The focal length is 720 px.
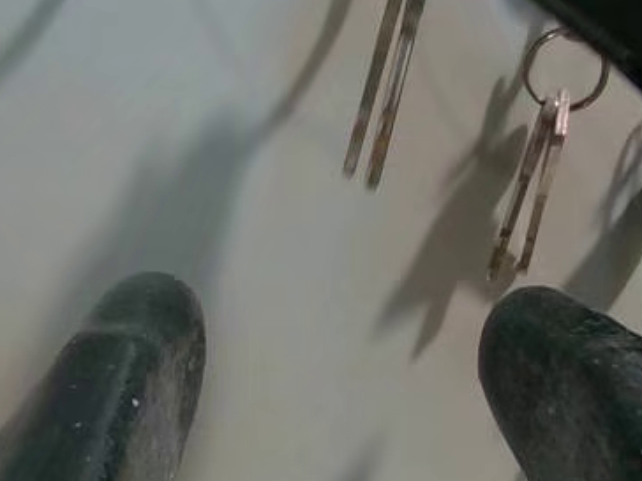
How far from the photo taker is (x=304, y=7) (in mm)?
172

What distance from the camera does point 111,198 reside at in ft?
0.54

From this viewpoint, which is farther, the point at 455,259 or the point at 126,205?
the point at 455,259

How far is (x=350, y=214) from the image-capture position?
0.638 feet

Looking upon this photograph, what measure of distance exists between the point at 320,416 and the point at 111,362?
0.15 meters

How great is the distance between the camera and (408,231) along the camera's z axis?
205 mm

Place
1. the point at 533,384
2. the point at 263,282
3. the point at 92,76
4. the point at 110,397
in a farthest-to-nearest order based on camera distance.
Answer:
the point at 263,282
the point at 92,76
the point at 533,384
the point at 110,397

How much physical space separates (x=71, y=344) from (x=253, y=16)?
0.11 metres

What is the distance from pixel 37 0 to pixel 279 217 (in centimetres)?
7.6

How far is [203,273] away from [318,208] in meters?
0.04

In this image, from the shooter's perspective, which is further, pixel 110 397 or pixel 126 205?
pixel 126 205

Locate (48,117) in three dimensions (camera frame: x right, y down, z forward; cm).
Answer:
(-5.9, -2.7, 15.4)

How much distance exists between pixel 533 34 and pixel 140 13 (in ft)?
0.36

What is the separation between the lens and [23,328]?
16.5 centimetres

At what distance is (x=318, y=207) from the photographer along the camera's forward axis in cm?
19.0

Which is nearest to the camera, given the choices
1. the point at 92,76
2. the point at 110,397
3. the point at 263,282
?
the point at 110,397

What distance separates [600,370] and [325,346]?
13.3 centimetres

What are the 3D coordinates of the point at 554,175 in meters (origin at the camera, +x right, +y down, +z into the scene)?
(0.071, -0.020, 0.221)

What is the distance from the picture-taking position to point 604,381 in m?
0.07

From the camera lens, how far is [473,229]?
0.21 metres

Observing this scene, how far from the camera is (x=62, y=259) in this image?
164 mm

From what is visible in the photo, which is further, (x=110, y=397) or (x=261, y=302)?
(x=261, y=302)

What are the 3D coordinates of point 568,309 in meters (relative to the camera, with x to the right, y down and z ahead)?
(0.031, 0.009, 0.092)
